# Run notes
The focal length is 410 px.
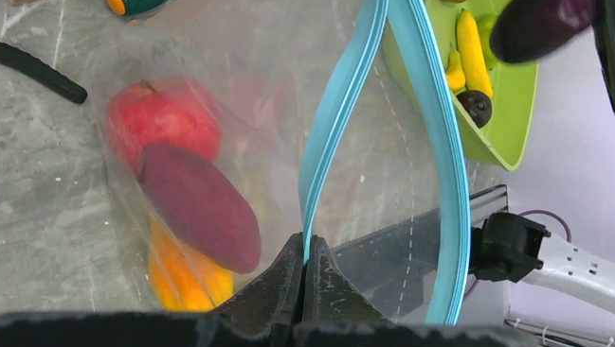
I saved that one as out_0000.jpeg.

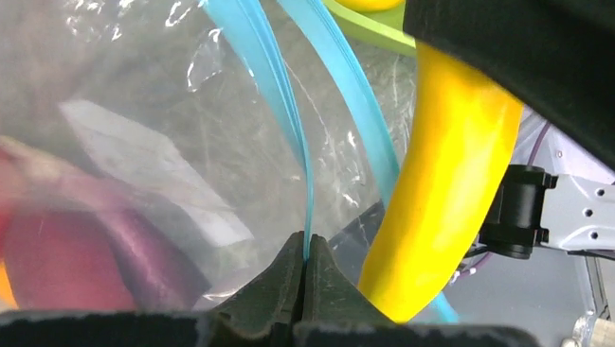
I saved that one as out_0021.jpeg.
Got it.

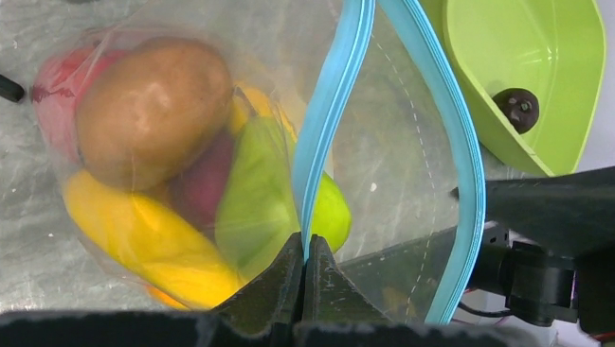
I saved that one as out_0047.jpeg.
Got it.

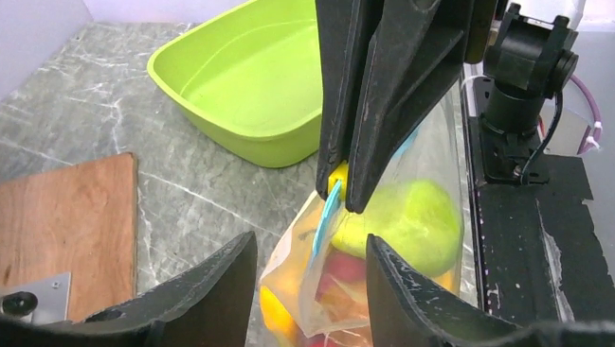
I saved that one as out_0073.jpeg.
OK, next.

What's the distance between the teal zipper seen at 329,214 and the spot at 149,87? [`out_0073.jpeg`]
23.1 in
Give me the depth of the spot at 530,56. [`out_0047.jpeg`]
24.4 in
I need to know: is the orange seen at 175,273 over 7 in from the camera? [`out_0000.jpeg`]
Yes
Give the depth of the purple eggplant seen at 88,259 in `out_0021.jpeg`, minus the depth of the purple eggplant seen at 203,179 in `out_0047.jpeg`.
2.5 in
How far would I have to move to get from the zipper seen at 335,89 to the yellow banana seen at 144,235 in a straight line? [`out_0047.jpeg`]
5.4 in
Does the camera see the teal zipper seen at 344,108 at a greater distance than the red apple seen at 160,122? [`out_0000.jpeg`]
No
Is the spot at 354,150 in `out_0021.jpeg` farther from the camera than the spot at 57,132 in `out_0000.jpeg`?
Yes
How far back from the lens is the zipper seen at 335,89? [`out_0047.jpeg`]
4.7 in
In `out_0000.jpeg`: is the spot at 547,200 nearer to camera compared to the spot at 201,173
No
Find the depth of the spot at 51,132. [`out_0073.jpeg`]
23.8 in
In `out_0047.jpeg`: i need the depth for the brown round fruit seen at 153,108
7.4 in
